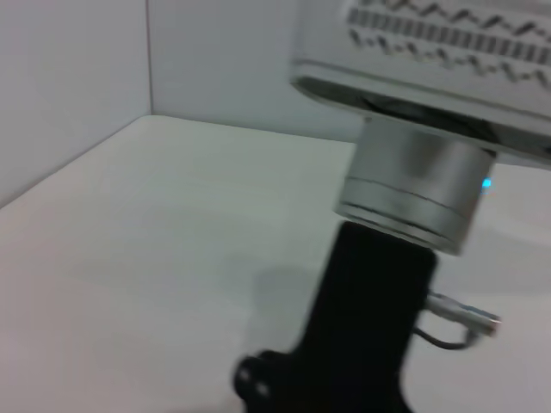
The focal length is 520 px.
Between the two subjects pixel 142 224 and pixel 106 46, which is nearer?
pixel 142 224

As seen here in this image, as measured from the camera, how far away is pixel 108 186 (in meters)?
0.57

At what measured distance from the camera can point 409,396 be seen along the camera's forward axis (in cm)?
33.8

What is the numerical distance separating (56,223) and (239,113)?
353mm

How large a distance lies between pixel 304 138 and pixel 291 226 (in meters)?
0.26

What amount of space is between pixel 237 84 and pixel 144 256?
372 mm

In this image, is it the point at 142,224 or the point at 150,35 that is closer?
the point at 142,224

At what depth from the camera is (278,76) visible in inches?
28.80

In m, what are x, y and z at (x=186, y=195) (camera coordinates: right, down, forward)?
(-0.089, -0.014, 0.562)

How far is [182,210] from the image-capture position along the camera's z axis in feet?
1.75

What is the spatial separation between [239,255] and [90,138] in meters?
0.29

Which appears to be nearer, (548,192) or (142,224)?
(142,224)

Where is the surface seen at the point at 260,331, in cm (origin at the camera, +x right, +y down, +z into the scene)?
(-0.7, 8.9, 38.1)

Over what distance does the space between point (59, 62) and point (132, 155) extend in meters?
0.14

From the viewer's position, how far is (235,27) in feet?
2.33

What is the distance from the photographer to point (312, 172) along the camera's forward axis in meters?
0.64

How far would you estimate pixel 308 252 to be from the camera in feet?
1.58

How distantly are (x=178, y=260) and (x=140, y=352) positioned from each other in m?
0.11

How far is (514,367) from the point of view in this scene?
368 millimetres

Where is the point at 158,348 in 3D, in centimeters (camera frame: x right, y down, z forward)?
(-7.5, 9.5, 35.8)

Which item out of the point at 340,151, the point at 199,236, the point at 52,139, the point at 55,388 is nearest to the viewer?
the point at 55,388

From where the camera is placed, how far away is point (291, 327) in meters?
0.39

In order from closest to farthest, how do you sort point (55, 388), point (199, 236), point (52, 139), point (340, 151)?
point (55, 388) → point (199, 236) → point (52, 139) → point (340, 151)
